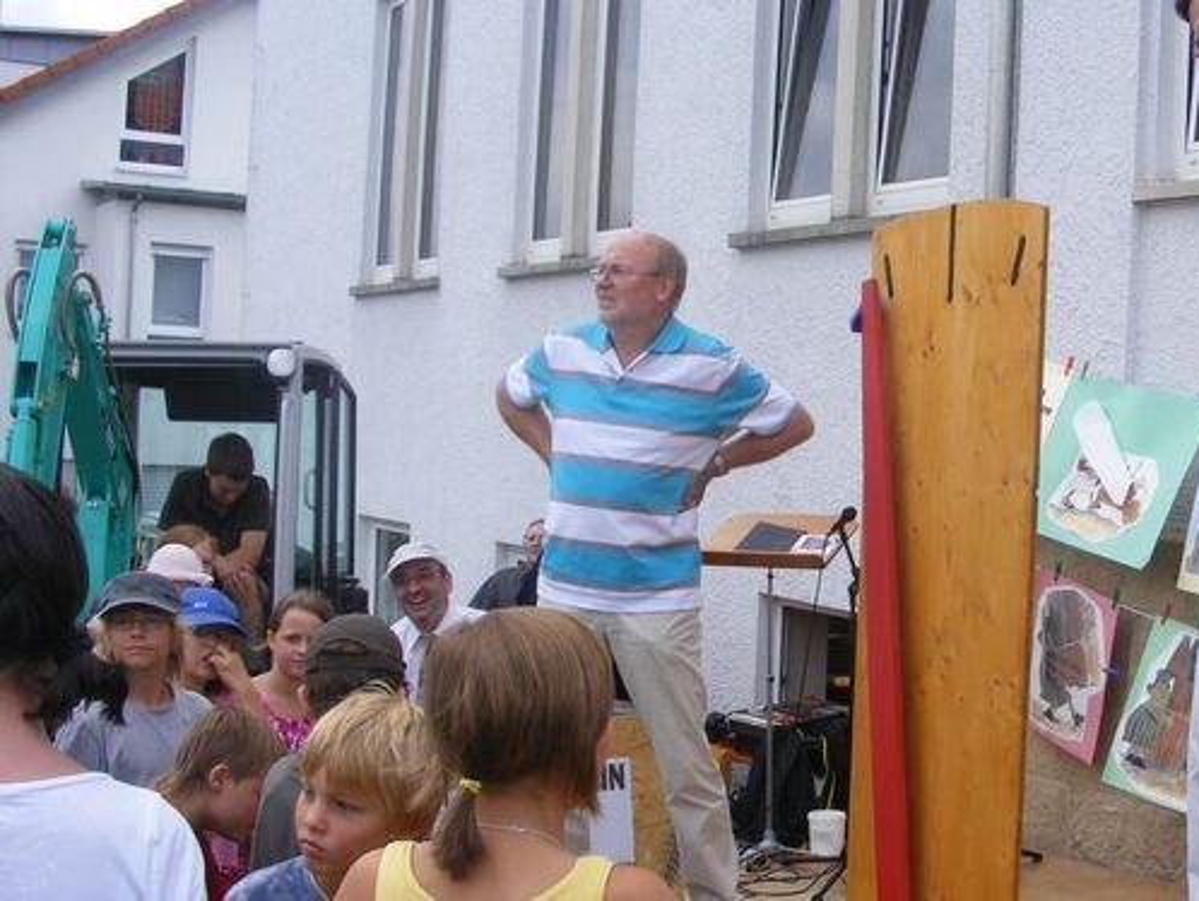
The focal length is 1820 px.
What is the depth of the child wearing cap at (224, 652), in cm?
509.0
